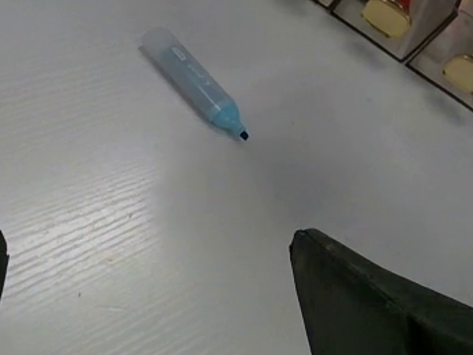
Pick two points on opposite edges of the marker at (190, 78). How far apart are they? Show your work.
Physical size: about 10.6 cm
Opposite edges: (147, 31), (246, 139)
Size in the image = sqrt((246 - 147)^2 + (139 - 31)^2) = 147 px
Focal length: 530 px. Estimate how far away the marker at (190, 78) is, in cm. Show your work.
Depth = focal length * physical size / size in the image = 530 * 10.6 / 147 = 38.2 cm
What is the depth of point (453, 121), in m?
0.443
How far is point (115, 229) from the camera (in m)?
0.312
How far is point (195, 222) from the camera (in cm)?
32.9
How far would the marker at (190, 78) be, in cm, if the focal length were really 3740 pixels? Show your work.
Depth = focal length * physical size / size in the image = 3740 * 10.6 / 147 = 269.7 cm
